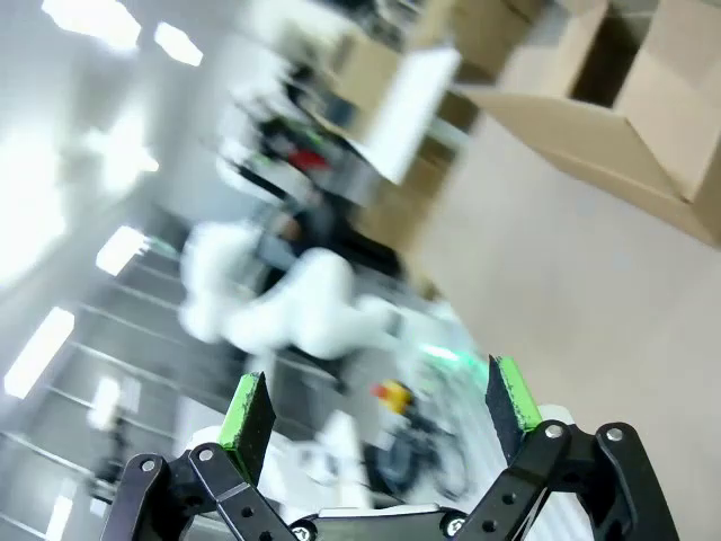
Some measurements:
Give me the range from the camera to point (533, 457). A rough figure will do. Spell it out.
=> nine centimetres
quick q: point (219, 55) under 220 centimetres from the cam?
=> nope
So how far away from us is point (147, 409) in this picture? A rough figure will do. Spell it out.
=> three hundred six centimetres
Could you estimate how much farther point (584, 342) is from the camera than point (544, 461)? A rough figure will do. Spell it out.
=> forty centimetres
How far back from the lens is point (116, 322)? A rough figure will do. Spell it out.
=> three hundred sixty-one centimetres
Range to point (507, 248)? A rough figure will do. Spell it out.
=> seventy-one centimetres
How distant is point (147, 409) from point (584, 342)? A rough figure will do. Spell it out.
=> three hundred forty-nine centimetres
